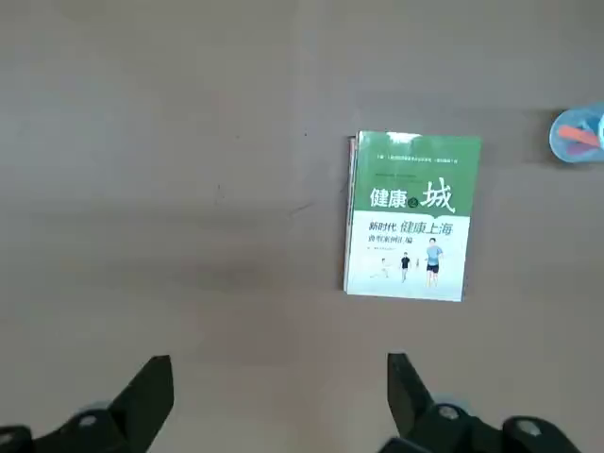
**Question:** Please report the distance between the lens and the surface at column 447, row 272.
**Answer:** Roughly 54.4 centimetres.

**Question:** Depth estimate for the surface at column 428, row 69, please.
**Answer:** Roughly 54.2 centimetres.

**Question:** What depth would a depth sensor at the camera report for the surface at column 412, row 37?
**Answer:** Roughly 53.5 centimetres.

**Question:** how far away is the surface at column 428, row 69 from the surface at column 377, row 210
**Answer:** Roughly 22.7 centimetres.

**Question:** Is the surface at column 377, row 210 at less than 70 centimetres from the camera? Reply YES or NO.
**Answer:** YES.

**Question:** How far away does the surface at column 456, row 256 sit from the point where this was shot?
**Answer:** Roughly 54.1 centimetres.

**Question:** How much distance separates the camera from the surface at column 504, row 364?
**Answer:** Roughly 60.7 centimetres.

**Question:** Give me the depth of the surface at column 140, row 42.
**Answer:** Roughly 53.7 centimetres.

